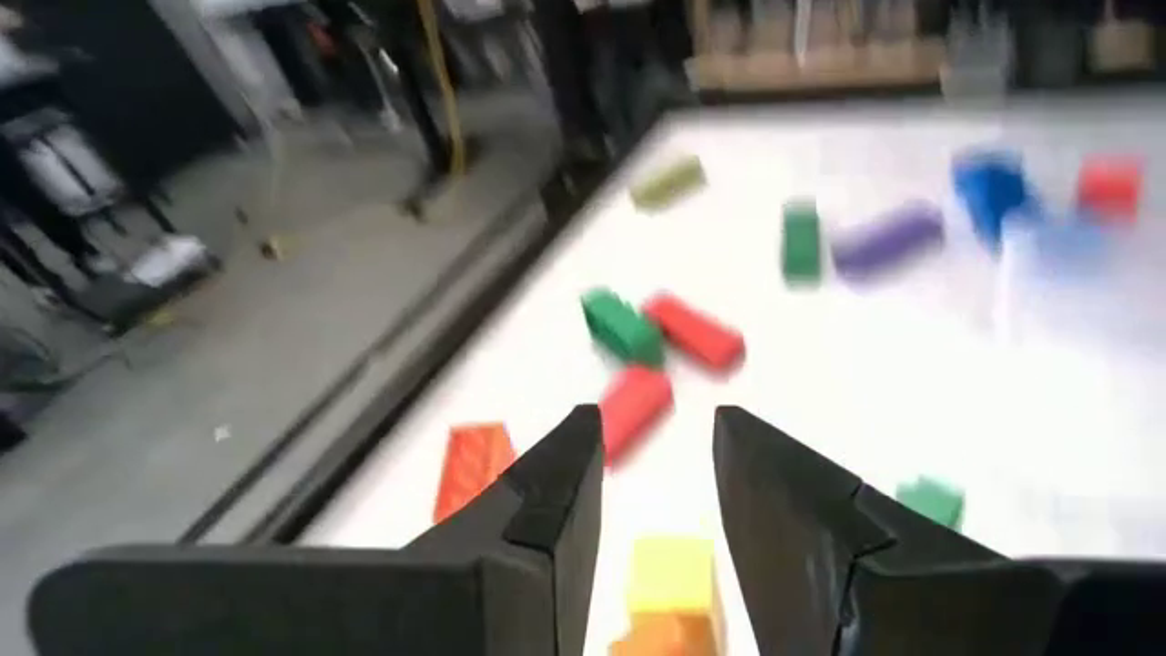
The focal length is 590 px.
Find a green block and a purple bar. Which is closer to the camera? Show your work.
Green block: pixel (629, 336), depth ~ 36.1 cm
Purple bar: pixel (871, 248), depth ~ 39.8 cm
Depths: 36.1 < 39.8
Closer: green block
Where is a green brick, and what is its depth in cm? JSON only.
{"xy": [678, 179], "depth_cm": 54.7}
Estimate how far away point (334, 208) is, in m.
3.473
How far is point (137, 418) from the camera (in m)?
2.307
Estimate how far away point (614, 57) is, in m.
1.942
